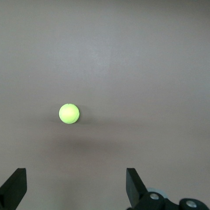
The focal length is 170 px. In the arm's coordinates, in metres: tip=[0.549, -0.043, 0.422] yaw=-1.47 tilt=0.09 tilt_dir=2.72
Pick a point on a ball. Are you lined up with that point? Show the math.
Ball: at (69, 114)
Where the gripper would land: (90, 104)
Offset right in the picture ≈ -0.064 m
Offset up in the picture ≈ -0.021 m
Picture right, in the arm's axes = (cos(yaw), sin(yaw)) = (cos(-1.47), sin(-1.47)) = (0.101, -0.995)
Picture up, in the arm's axes = (-sin(yaw), cos(yaw)) = (0.995, 0.101)
Move = offset right × picture right + offset up × picture up = -0.064 × (0.101, -0.995) + (-0.021) × (0.995, 0.101) = (-0.027, 0.062) m
Goal = tip + move = (0.549, -0.043) + (-0.027, 0.062) = (0.522, 0.019) m
Length of the move = √((-0.027)² + 0.062²) = 0.068 m
Lined up (within 0.02 m)? 0.068 ≥ 0.02, so no
